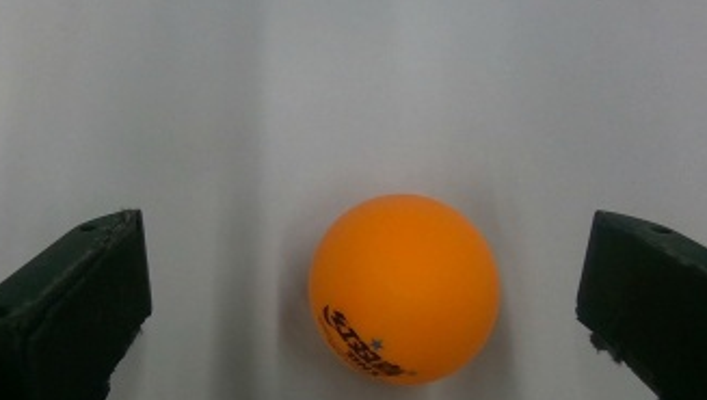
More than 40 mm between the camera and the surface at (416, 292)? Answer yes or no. yes
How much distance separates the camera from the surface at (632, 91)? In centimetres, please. about 13.8 cm
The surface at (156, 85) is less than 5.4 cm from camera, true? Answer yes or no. no
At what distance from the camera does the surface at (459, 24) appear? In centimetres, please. about 14.1 cm
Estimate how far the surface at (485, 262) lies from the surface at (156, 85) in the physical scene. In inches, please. about 4.1 in
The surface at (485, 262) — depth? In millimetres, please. about 96 mm
